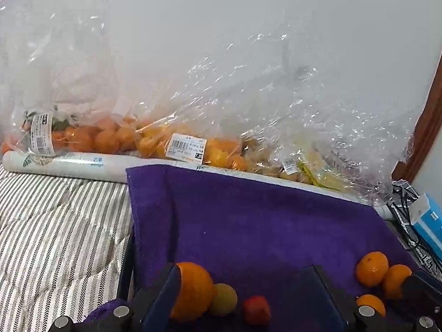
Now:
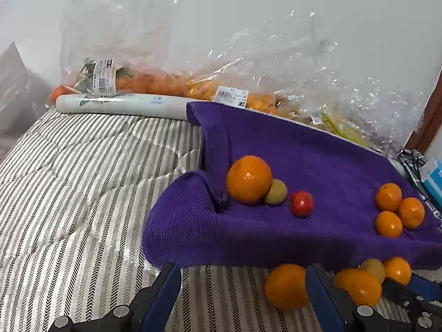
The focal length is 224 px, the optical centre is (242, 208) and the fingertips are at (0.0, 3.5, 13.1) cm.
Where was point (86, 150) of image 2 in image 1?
[24, 231]
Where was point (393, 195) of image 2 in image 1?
[377, 267]
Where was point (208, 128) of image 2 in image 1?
[143, 212]
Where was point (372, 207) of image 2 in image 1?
[354, 283]
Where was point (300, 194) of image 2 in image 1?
[253, 302]
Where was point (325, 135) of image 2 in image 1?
[299, 193]
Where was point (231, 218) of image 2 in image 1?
out of view
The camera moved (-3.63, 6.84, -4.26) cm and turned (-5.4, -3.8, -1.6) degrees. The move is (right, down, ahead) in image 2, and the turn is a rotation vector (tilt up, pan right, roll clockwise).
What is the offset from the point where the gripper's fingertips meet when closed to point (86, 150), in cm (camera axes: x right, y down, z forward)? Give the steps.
Match in image 1: (24, 231)
Lens distortion: too large to triangulate
Estimated depth ≈ 20.0 cm
Right of the camera ≈ -17.5 cm
Down from the camera ≈ -6.5 cm
From the fingertips = (right, down, depth) - fingertips = (-17.5, -6.5, 20.0) - (0.0, 3.5, 13.1) = (-17.5, -10.0, 6.9) cm
Between the fingers? no
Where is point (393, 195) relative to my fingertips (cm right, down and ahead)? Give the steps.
Match in image 1: (377, 267)
Lens distortion: too large to triangulate
Estimated depth ≈ 24.2 cm
Right of the camera ≈ 19.6 cm
Down from the camera ≈ -1.7 cm
From the fingertips = (right, down, depth) - fingertips = (19.6, -1.7, 24.2) - (0.0, 3.5, 13.1) = (19.6, -5.2, 11.1) cm
Between the fingers? no
